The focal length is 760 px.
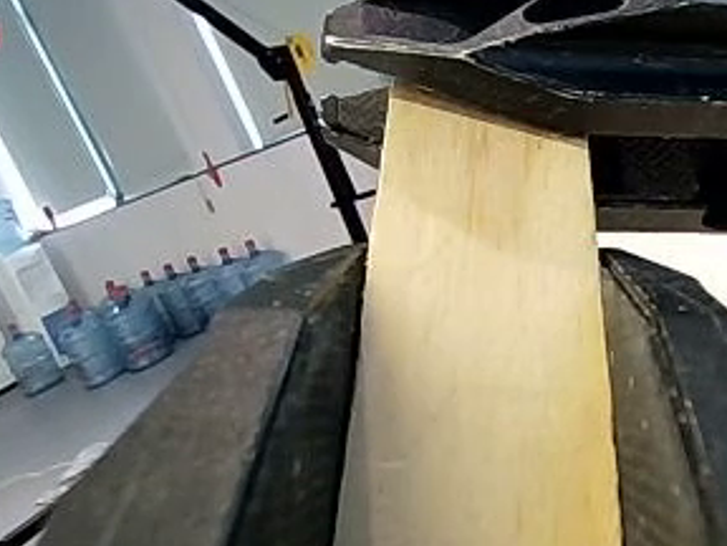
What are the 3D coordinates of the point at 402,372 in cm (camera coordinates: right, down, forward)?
(0.4, 1.1, 8.5)

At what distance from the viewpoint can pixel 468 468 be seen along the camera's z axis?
0.260ft

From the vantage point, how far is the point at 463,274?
0.297ft

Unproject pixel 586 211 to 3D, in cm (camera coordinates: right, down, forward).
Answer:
(2.8, -0.8, 9.2)

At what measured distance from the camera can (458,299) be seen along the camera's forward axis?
0.09 meters

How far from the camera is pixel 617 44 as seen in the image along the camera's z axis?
0.10m

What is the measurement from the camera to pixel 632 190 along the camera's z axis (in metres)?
0.12

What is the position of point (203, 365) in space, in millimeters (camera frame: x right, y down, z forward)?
(-14, 8, 74)

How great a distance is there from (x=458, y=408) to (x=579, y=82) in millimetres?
45

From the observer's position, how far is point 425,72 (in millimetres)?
100

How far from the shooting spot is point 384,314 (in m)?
0.09

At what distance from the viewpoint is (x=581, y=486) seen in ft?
0.25

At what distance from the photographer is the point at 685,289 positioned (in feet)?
0.26

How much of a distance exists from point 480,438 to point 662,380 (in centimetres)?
2.1
